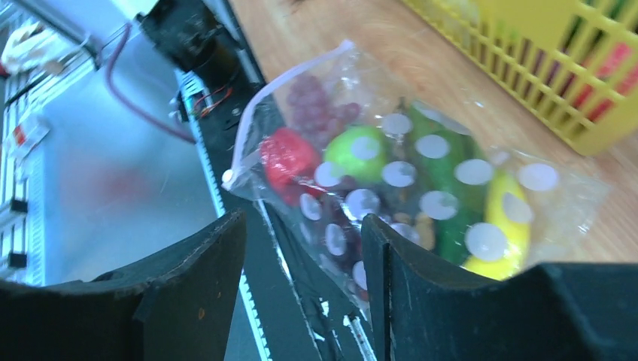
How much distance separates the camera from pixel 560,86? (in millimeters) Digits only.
256
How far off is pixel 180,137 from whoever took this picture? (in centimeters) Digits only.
51.5
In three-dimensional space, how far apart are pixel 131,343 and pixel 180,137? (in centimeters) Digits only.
50.0
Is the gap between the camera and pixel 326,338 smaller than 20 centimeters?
no
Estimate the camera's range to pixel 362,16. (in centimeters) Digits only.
46.1
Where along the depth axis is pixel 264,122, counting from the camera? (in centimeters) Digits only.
38.9
